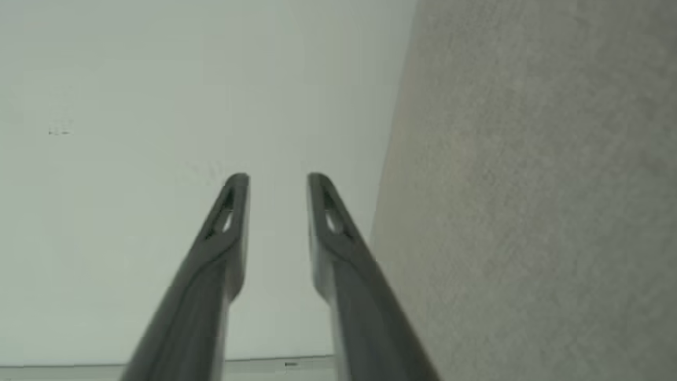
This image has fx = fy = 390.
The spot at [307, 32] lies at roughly 53.4 centimetres from the camera.
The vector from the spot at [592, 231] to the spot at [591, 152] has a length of 3.2 centimetres.
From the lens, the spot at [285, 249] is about 79.0 centimetres away.
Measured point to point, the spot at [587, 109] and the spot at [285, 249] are 67.6 centimetres apart.
